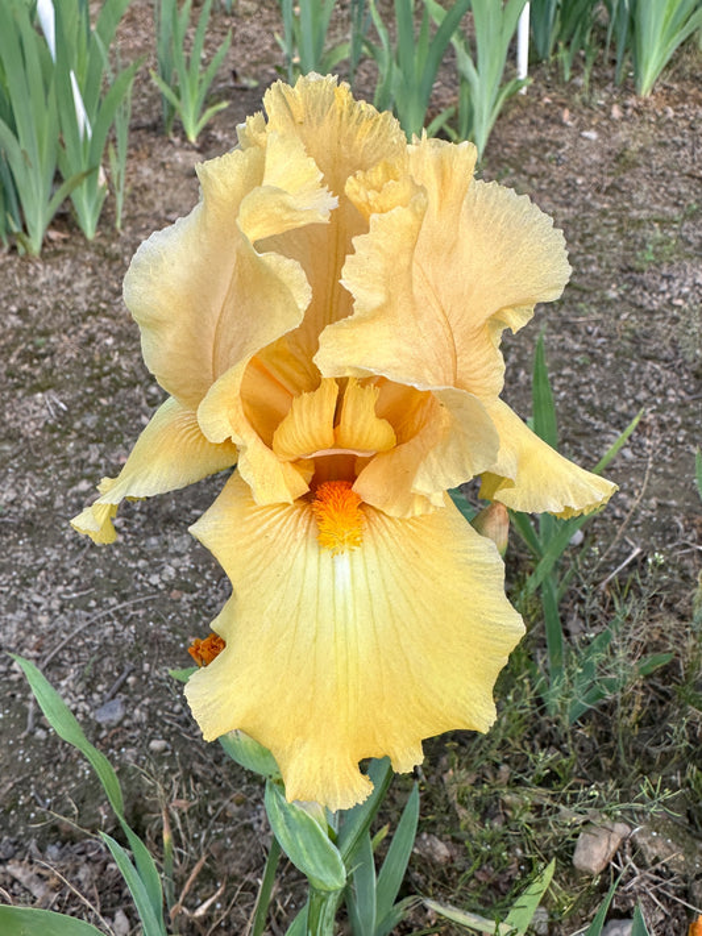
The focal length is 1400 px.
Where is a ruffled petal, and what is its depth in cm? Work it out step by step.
Position in the image: (349, 640)
Edge pixels: (191, 677), (520, 627)
Span in pixels = sqrt((520 - 191)^2 + (677 - 627)^2) = 333 px
Real span ≈ 7.0 cm
Distance = focal length * real span / span in pixels = 1400 * 7.0 / 333 = 29.4 cm
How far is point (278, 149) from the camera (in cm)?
28.5
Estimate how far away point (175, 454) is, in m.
0.310
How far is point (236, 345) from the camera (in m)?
0.295
